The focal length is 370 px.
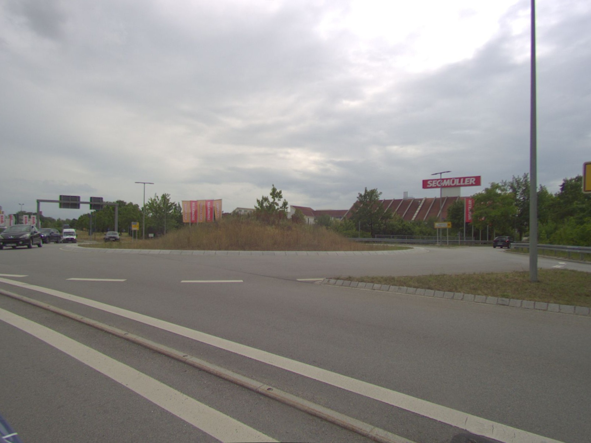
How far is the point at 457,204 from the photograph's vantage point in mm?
79184

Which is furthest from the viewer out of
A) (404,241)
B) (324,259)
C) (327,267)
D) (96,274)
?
(404,241)

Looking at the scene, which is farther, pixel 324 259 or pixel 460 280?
pixel 324 259

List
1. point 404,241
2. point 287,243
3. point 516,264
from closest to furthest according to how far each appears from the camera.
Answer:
point 516,264
point 287,243
point 404,241

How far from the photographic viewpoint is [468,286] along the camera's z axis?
8.33 metres

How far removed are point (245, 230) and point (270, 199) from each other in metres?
40.2

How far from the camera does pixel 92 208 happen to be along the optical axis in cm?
6057

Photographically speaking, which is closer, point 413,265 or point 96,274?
point 96,274

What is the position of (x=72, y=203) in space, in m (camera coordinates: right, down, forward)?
(-37.03, -2.94, 58.86)

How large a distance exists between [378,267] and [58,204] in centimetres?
6076

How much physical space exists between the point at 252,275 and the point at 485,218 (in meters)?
58.6

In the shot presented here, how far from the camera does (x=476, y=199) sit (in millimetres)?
62611

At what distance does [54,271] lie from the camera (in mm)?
10772

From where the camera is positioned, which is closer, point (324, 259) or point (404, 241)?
point (324, 259)

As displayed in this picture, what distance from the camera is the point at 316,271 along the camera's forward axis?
38.6 ft

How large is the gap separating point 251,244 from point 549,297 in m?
14.9

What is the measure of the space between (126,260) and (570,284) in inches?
559

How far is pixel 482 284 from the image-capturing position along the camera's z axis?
29.5 ft

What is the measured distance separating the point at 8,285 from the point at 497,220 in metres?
66.6

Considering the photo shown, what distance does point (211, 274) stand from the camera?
10.6 m

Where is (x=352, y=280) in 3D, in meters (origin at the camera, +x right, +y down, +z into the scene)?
(1.50, 1.53, 9.92)

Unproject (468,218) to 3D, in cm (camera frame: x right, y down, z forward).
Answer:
(2927, -52, 6478)

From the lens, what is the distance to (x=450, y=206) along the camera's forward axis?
8090cm
